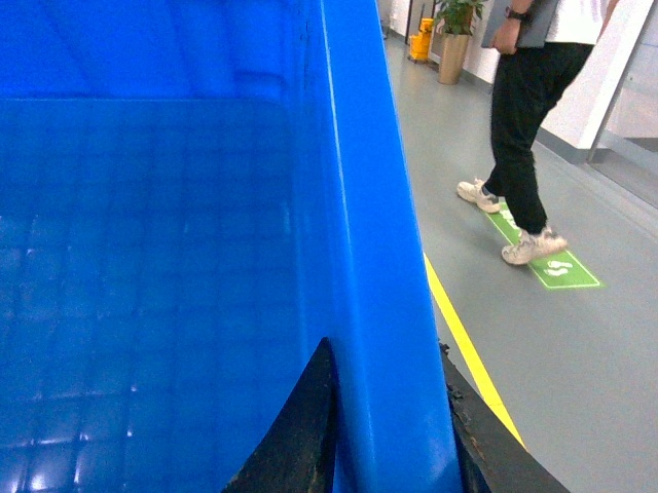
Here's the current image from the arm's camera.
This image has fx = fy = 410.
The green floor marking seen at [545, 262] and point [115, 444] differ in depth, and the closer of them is point [115, 444].
